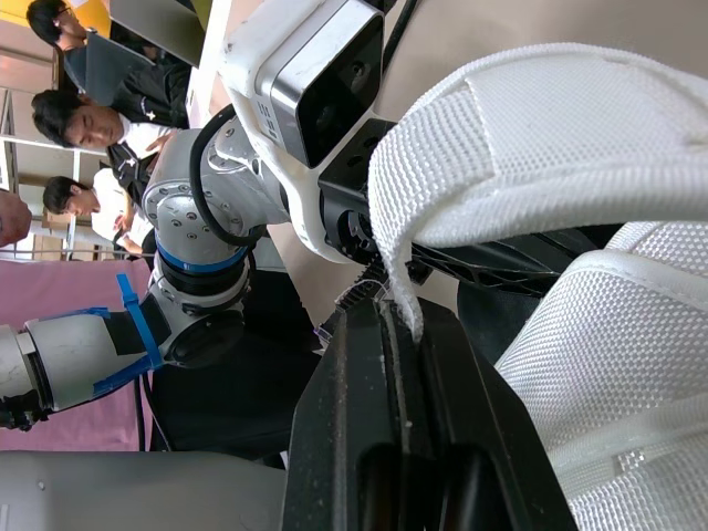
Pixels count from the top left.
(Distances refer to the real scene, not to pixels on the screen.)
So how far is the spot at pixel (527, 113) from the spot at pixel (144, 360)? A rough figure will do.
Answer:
30 cm
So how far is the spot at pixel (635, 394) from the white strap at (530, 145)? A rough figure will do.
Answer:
6 cm
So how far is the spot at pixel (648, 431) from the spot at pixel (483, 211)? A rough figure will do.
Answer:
6 cm
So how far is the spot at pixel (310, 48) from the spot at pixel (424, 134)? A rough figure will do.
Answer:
6 cm
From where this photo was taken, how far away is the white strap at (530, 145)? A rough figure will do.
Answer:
6 cm
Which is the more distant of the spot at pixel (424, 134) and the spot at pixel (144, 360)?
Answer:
the spot at pixel (144, 360)
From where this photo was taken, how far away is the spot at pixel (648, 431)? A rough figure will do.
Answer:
9 cm
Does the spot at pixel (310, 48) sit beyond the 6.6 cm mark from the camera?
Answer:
yes
